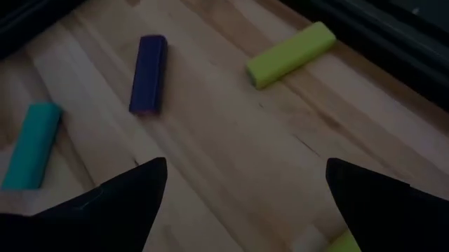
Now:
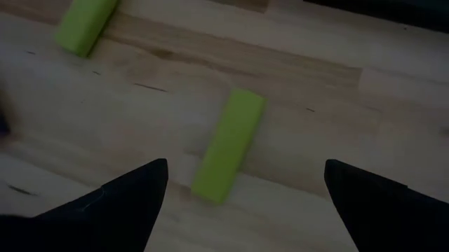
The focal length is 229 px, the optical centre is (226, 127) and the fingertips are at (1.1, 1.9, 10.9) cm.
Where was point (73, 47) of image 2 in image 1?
[259, 78]
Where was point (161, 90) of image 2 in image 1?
[314, 151]
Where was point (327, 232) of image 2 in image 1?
out of view
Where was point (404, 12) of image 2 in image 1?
out of view
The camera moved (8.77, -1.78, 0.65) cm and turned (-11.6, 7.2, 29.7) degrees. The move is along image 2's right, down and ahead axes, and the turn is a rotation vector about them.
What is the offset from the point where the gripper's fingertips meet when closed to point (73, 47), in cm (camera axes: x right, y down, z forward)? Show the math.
Match in image 1: (259, 78)
Lens distortion: small
With the camera's turn undone = (259, 78) rotated by (11.6, -7.2, -29.7) degrees = (190, 25)
Disparity in x = 190 - 73 = 117 px
Pixels from centre = 190 - 226 = -36 px
Depth = (focal length * move right - pixels from centre * move ahead) / disparity = (229 * 8.77 - (-36) * 0.65) / 117 = (2008.33 - (-23.4)) / 117 = 2031.73 / 117 = 17.4 cm
Right of the camera ~ -11.8 cm
Down from the camera ~ -6.2 cm
From the fingertips = (right, down, depth) - fingertips = (-11.8, -6.2, 17.4) - (1.1, 1.9, 10.9) = (-12.9, -8.1, 6.5) cm
If I closed now, would that point be between the fingertips? no
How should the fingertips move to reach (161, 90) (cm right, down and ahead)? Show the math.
Match in image 1: (314, 151)
Lens distortion: small
With the camera's turn undone = (314, 151) rotated by (11.6, -7.2, -29.7) degrees = (273, 68)
Disparity in x = 273 - 161 = 112 px
Pixels from centre = 273 - 226 = 47 px
Depth = (focal length * move right - pixels from centre * move ahead) / disparity = (229 * 8.77 - 47 * 0.65) / 112 = (2008.33 - 30.55) / 112 = 1977.78 / 112 = 17.7 cm
Right of the camera = (x - centre x) * depth / focal length = (161 - 226) * 17.7 / 229 = -5.0 cm
Down from the camera = (y - centre y) * depth / focal length = (90 - 127) * 17.7 / 229 = -2.9 cm
From the fingertips = (right, down, depth) - fingertips = (-5.0, -2.9, 17.7) - (1.1, 1.9, 10.9) = (-6.1, -4.8, 6.8) cm
If I closed now, would that point be between the fingertips? no
